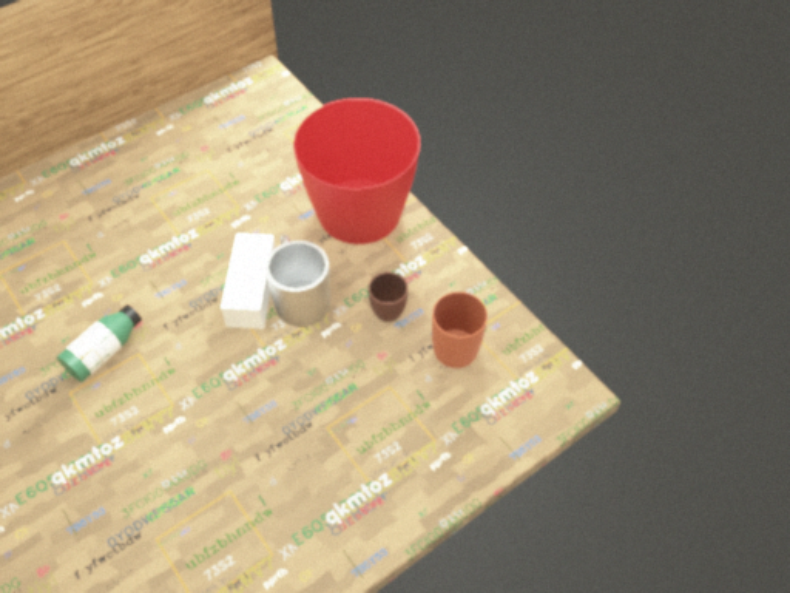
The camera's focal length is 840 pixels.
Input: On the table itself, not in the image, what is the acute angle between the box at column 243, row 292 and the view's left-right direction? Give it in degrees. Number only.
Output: 87
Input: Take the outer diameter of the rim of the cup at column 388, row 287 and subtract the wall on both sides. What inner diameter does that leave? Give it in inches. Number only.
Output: 2
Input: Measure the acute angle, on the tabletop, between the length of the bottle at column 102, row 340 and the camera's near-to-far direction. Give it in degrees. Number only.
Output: 37
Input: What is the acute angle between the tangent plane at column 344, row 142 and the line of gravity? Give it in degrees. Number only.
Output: 10
